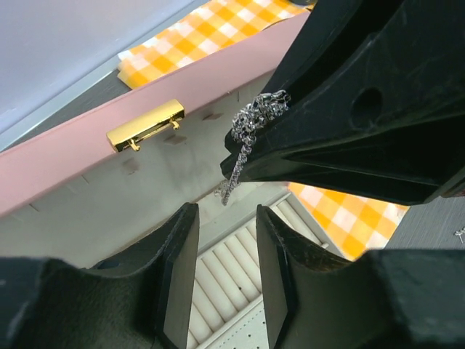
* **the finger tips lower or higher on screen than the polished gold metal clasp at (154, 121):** lower
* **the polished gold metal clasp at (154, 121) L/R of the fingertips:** left
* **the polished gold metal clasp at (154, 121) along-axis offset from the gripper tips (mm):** 8
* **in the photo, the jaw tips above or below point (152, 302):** above
